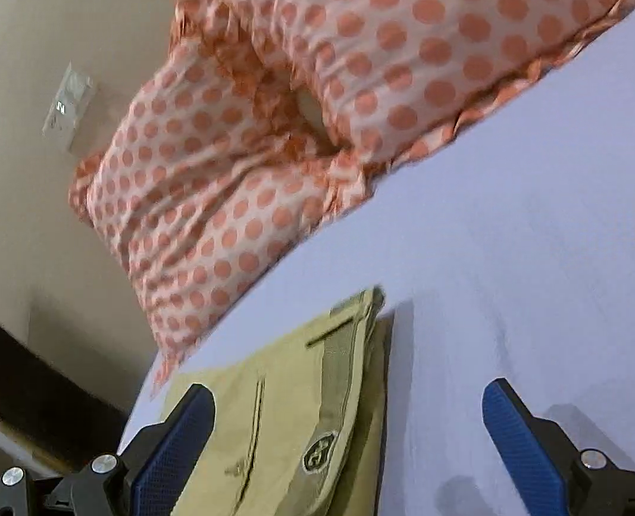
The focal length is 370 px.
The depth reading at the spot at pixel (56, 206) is 682 millimeters.
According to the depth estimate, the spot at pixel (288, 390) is 229 millimeters from the camera.
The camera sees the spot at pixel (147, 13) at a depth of 454 millimeters.
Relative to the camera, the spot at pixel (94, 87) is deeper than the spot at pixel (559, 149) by 344 millimeters.
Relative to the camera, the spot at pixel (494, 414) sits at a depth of 93 millimeters.
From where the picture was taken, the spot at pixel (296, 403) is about 213 millimeters away.
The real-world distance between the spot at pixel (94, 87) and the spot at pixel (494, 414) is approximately 731 millimeters.
